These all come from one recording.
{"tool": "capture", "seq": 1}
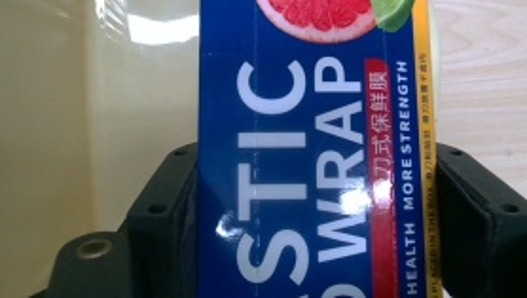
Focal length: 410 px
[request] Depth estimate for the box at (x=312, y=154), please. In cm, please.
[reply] 8.7
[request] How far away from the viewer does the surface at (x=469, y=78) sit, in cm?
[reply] 31.0
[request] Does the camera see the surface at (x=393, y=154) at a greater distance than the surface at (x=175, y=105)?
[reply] No.
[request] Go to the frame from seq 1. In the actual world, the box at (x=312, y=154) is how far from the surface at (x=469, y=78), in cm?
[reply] 27.3
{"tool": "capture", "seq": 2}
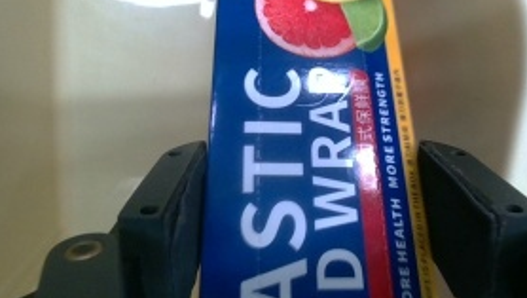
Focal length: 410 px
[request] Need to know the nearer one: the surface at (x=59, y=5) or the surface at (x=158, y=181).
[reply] surface at (x=158, y=181)
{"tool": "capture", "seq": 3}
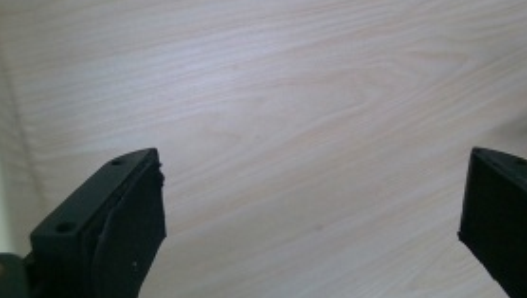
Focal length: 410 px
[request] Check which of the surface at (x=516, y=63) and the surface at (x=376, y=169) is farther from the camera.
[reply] surface at (x=516, y=63)
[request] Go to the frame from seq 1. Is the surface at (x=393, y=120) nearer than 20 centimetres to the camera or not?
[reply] Yes.
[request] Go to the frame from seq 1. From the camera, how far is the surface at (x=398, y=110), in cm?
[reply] 8.8
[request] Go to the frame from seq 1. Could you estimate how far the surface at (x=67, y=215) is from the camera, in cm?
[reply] 23.1
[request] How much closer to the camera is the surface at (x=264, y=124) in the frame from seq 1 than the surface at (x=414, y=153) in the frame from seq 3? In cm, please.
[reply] 26.8
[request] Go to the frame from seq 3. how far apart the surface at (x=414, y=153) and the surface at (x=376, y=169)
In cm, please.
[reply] 4.2
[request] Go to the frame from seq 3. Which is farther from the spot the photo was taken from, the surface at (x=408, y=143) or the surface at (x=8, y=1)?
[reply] surface at (x=408, y=143)
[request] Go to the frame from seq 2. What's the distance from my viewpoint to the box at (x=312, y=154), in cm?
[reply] 9.1
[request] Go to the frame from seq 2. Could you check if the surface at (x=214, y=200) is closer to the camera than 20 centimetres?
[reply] Yes.
